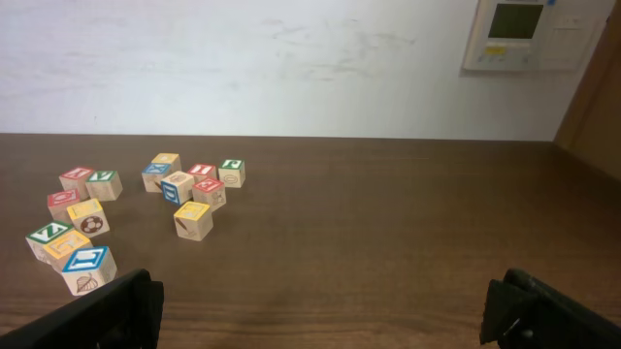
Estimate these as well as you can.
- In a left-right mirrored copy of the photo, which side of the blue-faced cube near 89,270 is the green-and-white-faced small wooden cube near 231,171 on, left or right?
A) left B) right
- A
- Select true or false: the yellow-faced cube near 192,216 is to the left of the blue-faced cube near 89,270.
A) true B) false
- B
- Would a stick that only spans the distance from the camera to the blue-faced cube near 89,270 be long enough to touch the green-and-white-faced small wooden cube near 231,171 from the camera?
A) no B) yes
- A
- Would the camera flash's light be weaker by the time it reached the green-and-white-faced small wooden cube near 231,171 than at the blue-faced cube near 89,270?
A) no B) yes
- B
